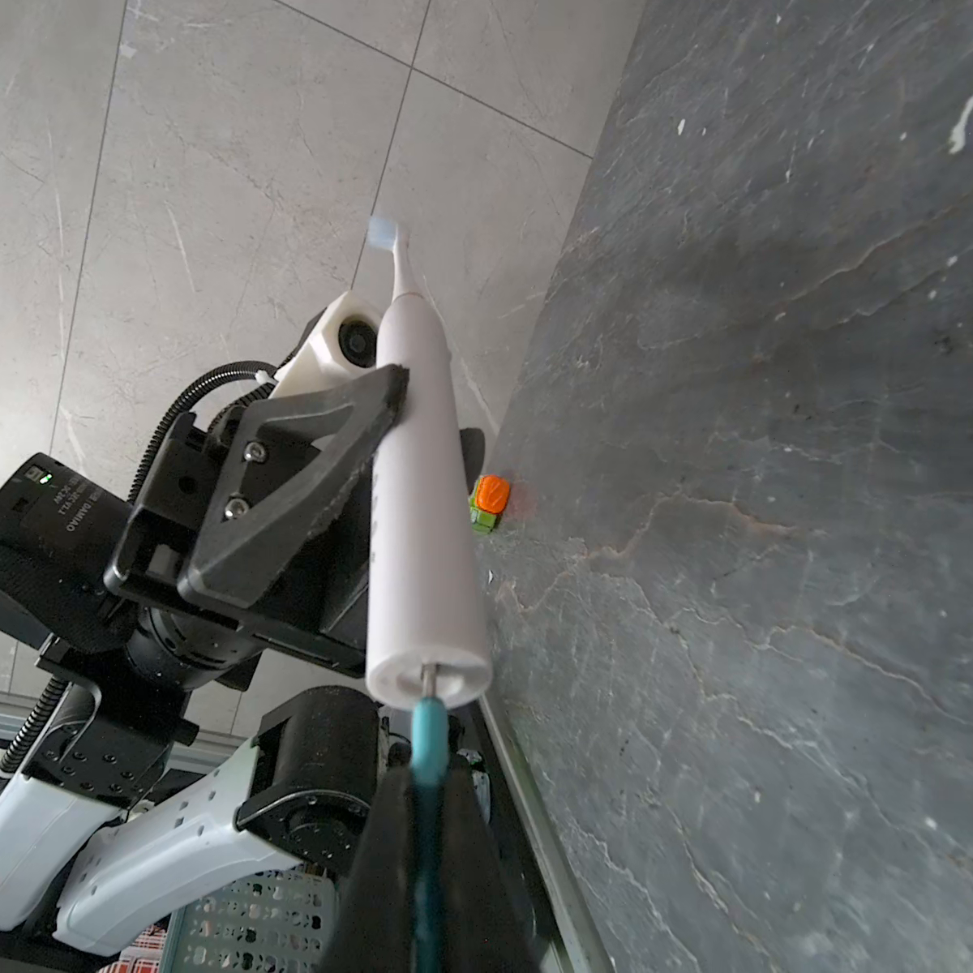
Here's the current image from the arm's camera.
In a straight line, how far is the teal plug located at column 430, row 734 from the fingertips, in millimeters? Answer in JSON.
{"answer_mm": 14}

